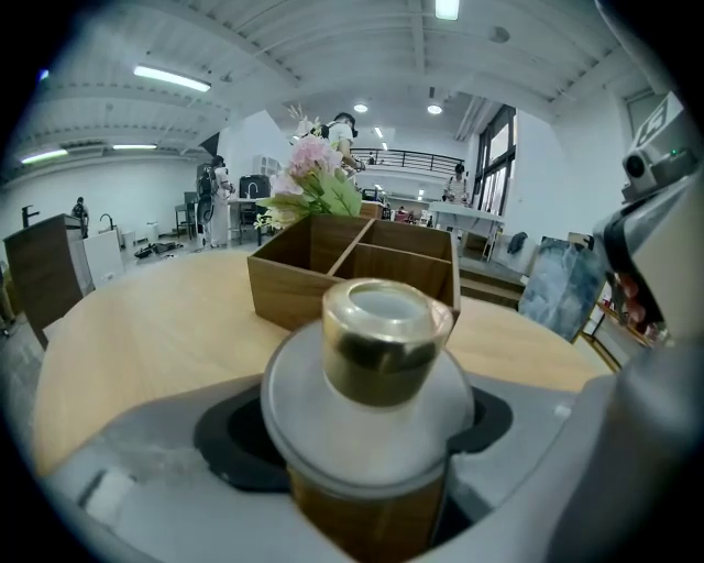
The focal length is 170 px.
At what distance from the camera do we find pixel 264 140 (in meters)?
3.123

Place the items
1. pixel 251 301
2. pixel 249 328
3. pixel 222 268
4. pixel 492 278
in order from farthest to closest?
pixel 492 278 → pixel 222 268 → pixel 251 301 → pixel 249 328

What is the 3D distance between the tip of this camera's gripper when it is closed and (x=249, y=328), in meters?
0.136

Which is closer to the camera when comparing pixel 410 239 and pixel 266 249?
pixel 266 249

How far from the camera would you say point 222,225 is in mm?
2306

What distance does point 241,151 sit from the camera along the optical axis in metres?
2.646

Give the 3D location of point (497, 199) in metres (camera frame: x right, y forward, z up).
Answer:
(3.322, 2.933, 1.989)

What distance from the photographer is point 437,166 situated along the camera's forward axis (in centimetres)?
516.3

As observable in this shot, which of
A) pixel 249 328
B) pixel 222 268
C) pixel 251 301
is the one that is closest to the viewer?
pixel 249 328

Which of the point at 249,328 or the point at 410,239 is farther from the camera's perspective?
the point at 410,239

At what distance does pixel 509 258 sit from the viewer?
6.594 feet

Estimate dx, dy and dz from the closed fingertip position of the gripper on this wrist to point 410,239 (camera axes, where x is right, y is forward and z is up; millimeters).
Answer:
(68, 110, 116)

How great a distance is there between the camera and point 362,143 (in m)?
5.444

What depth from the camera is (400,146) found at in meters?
5.217

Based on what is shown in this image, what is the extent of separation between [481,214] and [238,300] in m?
2.934

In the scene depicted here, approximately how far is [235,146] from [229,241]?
2.124 metres

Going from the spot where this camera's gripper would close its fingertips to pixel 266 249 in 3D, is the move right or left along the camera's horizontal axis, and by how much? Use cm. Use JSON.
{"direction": "left", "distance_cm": 10.7}

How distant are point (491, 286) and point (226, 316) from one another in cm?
218.2

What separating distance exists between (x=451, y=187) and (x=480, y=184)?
9.451 feet

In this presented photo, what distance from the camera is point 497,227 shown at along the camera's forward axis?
2.048 metres

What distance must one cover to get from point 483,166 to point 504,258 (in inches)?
146.11

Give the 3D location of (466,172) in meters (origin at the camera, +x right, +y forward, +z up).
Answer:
(3.764, 4.371, 3.812)

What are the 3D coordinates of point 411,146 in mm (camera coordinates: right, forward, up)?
(2146, 5102, 5270)

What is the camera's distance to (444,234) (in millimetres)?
202

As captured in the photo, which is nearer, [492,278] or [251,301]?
[251,301]

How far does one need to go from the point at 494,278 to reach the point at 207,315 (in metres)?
2.320
